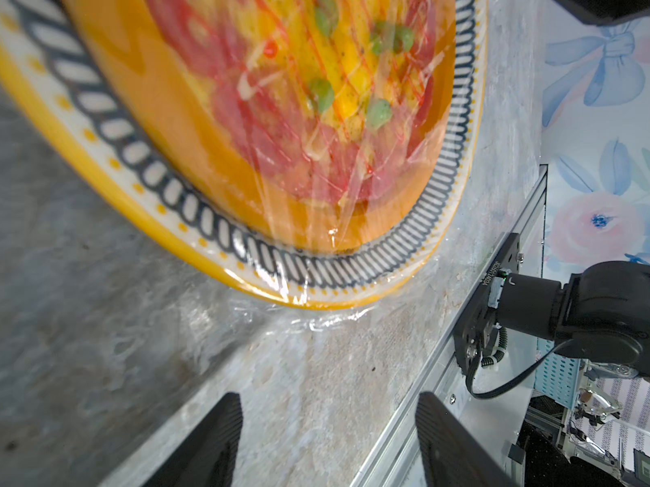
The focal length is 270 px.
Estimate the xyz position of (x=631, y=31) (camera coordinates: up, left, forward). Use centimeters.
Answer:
(26.8, -41.6, 36.3)

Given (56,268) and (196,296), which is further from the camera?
(196,296)

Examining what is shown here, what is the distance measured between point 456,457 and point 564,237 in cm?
64.8

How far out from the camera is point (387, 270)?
141 mm

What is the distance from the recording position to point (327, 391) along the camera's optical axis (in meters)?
0.15

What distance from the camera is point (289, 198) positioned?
11.1 cm

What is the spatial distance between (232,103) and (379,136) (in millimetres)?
77

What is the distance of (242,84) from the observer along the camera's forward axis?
0.298 ft

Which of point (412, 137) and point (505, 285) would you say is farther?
point (505, 285)

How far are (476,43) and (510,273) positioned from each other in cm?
25.9

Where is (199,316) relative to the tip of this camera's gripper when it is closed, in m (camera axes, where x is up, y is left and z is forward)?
(0.027, 0.047, 0.003)

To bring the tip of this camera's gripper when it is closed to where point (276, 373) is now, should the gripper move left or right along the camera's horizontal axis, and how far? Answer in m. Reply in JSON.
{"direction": "left", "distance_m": 0.024}

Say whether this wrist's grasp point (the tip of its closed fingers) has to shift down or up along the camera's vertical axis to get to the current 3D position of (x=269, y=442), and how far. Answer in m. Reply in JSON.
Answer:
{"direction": "down", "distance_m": 0.036}

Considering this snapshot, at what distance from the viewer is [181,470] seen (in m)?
0.06

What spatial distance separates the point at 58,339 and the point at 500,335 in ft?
1.42

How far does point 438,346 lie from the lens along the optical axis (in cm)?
25.1

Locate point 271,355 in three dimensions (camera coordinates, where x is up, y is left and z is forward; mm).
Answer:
(-47, 24, 121)

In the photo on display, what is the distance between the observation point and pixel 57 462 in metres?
0.08

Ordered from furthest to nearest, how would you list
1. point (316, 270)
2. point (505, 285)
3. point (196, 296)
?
point (505, 285), point (316, 270), point (196, 296)

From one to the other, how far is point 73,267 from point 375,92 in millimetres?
133

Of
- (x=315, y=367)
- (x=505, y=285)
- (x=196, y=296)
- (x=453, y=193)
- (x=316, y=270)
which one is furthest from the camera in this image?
(x=505, y=285)

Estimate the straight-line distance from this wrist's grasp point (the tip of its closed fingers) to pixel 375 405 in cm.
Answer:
11.5

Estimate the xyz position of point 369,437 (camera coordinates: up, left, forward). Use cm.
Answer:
(-12.8, -3.2, 19.0)

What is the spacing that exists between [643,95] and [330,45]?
0.54 metres

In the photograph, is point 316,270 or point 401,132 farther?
point 401,132

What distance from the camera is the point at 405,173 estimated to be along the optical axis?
15.6cm

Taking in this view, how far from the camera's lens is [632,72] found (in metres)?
0.38
